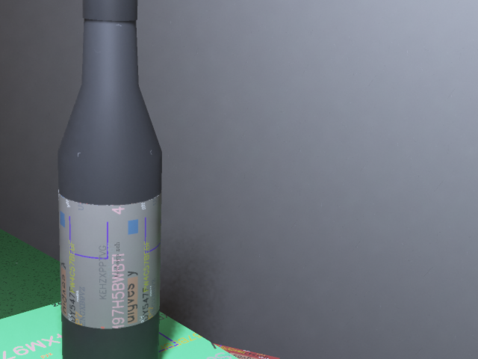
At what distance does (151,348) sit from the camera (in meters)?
0.457

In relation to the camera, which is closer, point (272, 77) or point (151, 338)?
point (151, 338)

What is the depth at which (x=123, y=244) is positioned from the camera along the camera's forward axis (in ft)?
1.387

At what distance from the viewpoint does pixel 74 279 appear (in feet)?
1.416

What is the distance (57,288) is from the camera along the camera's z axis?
2.538 ft

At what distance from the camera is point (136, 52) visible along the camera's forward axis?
41.8 cm

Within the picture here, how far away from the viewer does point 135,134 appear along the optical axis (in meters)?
0.415

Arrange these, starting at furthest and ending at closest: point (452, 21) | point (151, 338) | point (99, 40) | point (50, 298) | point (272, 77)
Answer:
point (50, 298)
point (272, 77)
point (452, 21)
point (151, 338)
point (99, 40)

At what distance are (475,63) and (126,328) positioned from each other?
298 mm

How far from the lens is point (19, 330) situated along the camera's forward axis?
0.510m

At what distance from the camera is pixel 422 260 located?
0.582 m

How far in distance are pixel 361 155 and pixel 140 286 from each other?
0.806ft

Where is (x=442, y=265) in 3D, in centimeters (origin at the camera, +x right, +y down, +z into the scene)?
(15.5, 6.6, 57.0)

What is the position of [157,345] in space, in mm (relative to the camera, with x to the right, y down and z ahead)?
(-51, 103, 465)

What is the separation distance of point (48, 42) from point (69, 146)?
538 mm

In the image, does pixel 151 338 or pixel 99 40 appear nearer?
pixel 99 40

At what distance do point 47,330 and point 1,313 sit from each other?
22.6cm

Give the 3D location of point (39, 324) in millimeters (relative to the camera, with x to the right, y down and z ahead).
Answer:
(-139, 101, 520)

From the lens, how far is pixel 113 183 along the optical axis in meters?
0.411

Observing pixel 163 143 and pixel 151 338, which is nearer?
pixel 151 338

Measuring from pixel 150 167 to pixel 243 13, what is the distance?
11.62 inches

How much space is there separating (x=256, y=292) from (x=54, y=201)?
1.192ft

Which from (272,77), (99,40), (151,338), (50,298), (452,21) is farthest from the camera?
(50,298)
